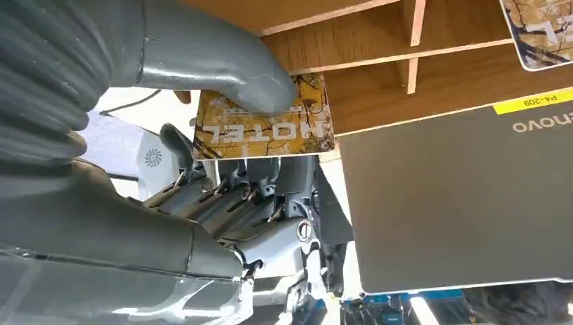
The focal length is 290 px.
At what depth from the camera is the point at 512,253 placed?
0.212 m

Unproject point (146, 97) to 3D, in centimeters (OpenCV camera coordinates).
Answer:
(-17.4, -8.3, 36.2)

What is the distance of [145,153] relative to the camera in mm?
1196

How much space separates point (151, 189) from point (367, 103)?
46.76 inches

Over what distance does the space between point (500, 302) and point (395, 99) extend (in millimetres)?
717

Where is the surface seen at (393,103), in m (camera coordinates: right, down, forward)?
(0.060, -0.034, 0.163)

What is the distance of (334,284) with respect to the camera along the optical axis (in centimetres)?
196.2

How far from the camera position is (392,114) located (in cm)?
16.1

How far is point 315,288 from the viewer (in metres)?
1.894

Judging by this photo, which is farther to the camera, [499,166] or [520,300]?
[520,300]

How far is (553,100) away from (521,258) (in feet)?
0.471

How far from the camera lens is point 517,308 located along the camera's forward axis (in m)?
0.624

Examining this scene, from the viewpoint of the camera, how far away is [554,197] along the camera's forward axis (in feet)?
0.719

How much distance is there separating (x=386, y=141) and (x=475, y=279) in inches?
5.34

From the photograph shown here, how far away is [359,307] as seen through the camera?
6.699ft

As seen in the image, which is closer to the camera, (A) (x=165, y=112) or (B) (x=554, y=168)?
(B) (x=554, y=168)

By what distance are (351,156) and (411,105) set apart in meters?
0.138

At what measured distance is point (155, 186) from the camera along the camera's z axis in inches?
46.21

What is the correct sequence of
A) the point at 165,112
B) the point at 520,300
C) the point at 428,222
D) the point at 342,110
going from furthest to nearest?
the point at 520,300 > the point at 165,112 > the point at 428,222 > the point at 342,110

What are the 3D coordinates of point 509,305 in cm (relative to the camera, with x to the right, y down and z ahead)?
(48.7, 30.8, 63.2)

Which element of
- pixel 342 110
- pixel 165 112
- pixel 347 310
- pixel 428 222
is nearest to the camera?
pixel 342 110

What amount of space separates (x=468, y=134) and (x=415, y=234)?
10.4 centimetres

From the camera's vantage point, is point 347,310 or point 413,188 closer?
point 413,188
